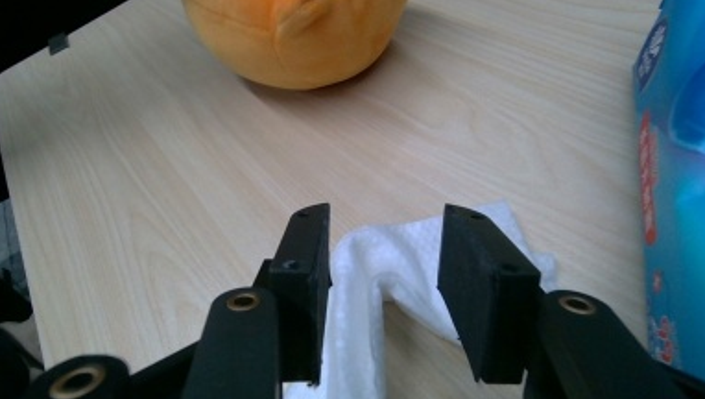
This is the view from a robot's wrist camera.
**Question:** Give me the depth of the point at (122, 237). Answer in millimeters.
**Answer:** 234 millimeters

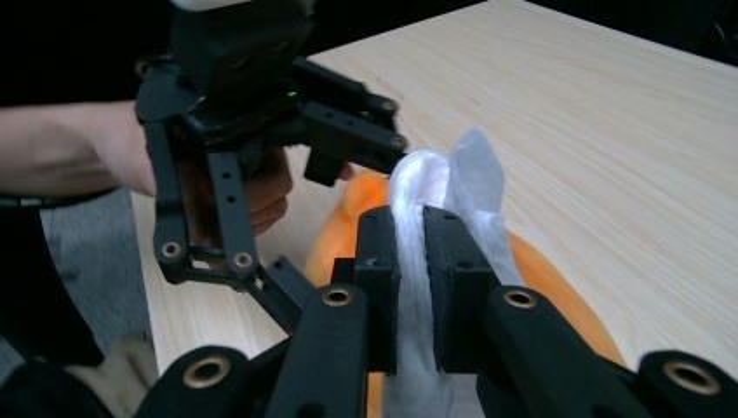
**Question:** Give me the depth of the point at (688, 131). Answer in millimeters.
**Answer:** 333 millimeters

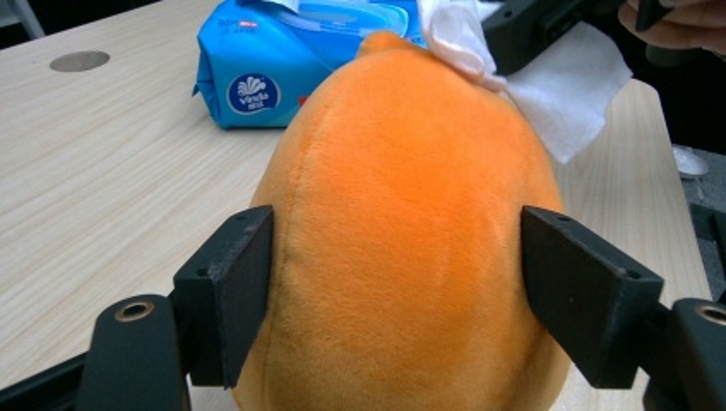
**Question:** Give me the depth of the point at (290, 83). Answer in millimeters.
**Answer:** 252 millimeters

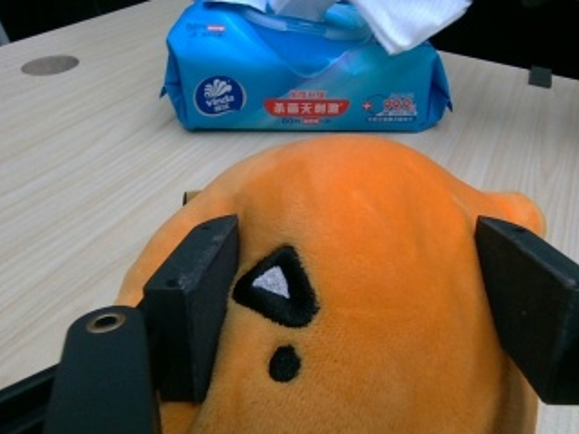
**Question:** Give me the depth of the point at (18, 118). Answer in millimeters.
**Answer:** 324 millimeters

